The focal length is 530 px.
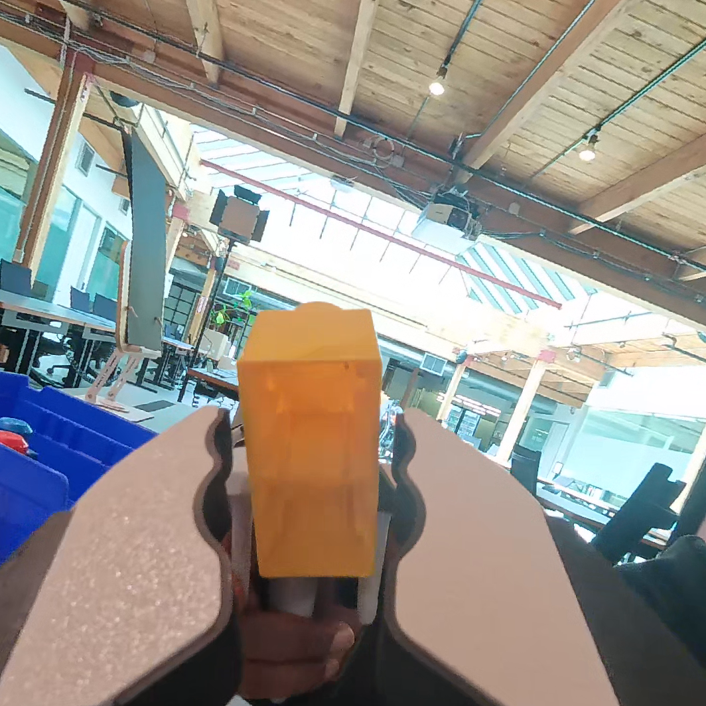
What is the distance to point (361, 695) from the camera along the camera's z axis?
0.907 ft

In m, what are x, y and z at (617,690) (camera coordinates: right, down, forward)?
(0.032, 0.042, 0.060)

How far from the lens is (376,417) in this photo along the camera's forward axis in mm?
123

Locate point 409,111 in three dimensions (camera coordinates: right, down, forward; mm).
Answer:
(458, -1978, 5209)

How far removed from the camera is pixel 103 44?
5335 mm

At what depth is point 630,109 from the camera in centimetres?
425.7

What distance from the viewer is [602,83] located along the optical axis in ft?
13.44

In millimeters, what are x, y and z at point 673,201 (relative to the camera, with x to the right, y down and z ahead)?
(2645, -1146, 5005)

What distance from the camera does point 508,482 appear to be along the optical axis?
99 mm

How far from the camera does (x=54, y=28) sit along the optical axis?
5.31m

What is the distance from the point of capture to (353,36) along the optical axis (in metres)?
4.17

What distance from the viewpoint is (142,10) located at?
5146mm
